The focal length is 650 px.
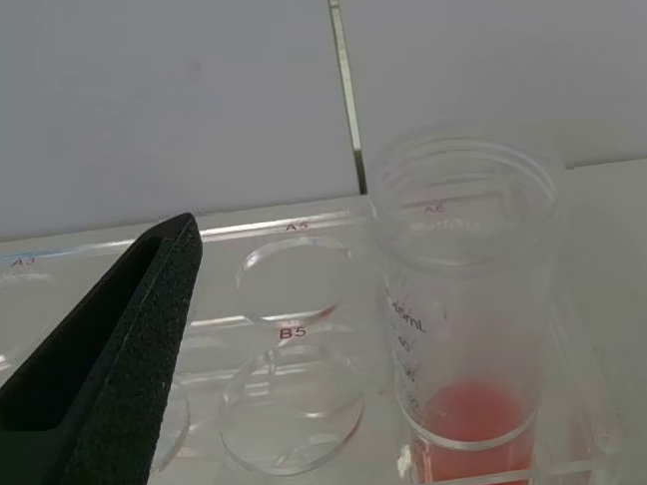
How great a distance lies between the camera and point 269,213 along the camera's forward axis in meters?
0.297

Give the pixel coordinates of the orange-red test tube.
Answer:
[468,375]

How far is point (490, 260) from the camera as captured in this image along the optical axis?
229 millimetres

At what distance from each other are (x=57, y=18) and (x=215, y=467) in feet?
0.562

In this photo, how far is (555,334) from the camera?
238 millimetres

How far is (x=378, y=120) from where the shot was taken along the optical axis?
0.915 feet

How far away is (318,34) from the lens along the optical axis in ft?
0.831

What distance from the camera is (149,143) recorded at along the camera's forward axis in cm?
28.8

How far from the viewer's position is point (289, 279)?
0.260m

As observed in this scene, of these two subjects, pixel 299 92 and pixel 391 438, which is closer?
pixel 391 438

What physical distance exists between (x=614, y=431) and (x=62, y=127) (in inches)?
9.66

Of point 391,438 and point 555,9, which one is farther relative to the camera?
point 555,9

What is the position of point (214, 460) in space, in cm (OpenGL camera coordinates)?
(-3.4, -7.0, -21.1)

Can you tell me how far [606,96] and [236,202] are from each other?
0.174 m

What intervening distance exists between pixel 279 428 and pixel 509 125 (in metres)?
0.164

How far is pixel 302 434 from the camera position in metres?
0.212

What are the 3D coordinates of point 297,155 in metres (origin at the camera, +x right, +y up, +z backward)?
(-0.010, 0.039, -0.290)

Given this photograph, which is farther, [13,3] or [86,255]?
[86,255]
